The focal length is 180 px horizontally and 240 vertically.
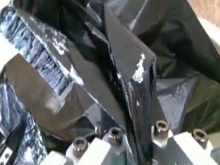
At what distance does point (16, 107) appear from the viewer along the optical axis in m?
0.226

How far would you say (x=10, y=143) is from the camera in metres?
0.230

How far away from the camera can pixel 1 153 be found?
0.744 feet

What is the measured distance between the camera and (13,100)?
224 millimetres

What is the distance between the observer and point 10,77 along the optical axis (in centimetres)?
22.4

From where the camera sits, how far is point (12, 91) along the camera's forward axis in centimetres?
22.3

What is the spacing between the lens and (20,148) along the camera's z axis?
0.239 metres

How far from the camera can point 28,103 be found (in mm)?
223

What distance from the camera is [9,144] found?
230 mm
